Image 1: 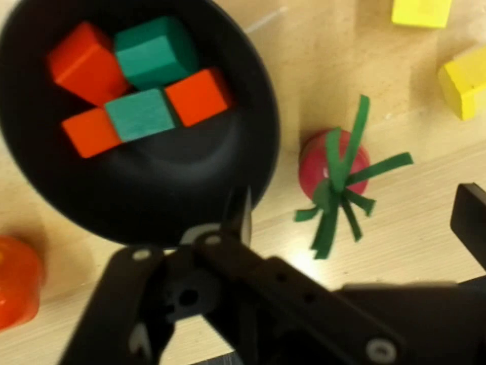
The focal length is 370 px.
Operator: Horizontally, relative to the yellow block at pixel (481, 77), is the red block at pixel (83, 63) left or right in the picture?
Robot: left
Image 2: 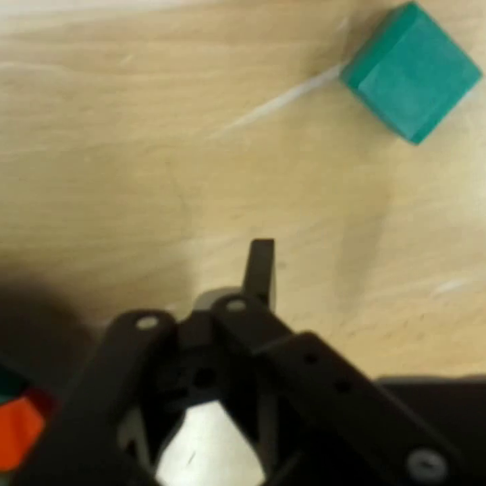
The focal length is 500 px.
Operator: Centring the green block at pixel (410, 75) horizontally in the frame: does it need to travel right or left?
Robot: left
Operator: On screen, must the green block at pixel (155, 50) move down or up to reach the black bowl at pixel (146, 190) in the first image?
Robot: down
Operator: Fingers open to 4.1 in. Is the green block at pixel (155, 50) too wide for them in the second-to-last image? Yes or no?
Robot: No.
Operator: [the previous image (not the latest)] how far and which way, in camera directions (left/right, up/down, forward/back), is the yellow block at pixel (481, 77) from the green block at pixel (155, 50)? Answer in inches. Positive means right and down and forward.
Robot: 8.0, 0.4, 0.8
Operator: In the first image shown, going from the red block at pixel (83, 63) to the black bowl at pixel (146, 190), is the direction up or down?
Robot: down
